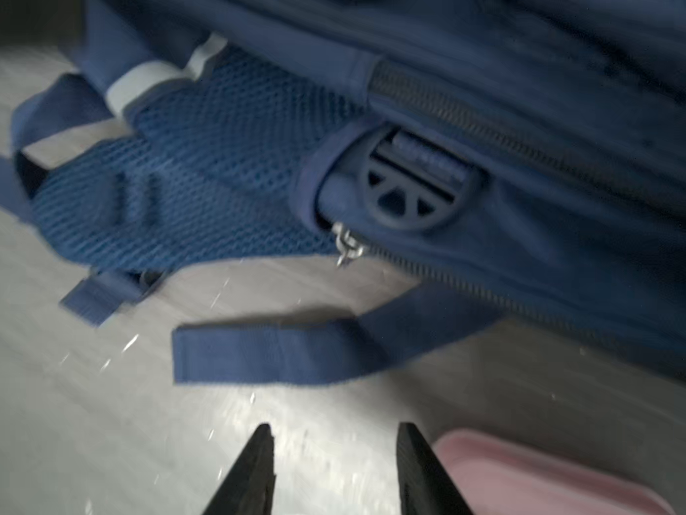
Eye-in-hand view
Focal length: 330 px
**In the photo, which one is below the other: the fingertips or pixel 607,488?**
Pixel 607,488.

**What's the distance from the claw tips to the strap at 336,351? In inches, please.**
Approximately 1.8 in.

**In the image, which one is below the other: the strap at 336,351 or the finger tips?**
The finger tips.

